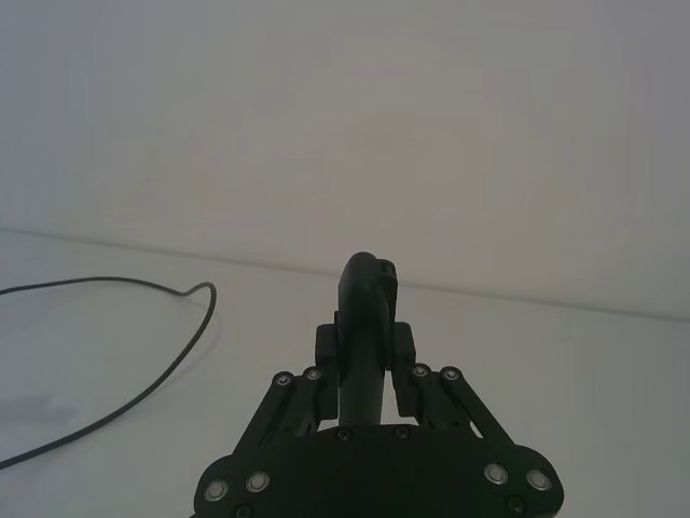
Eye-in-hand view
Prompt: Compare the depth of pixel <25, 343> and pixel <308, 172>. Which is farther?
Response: pixel <308, 172>

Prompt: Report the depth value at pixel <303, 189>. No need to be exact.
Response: 51 centimetres

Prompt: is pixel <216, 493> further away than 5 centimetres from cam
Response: yes

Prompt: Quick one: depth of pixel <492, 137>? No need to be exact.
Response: 43 centimetres

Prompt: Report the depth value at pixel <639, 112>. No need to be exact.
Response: 39 centimetres

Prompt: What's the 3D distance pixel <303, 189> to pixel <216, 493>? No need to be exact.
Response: 43 centimetres

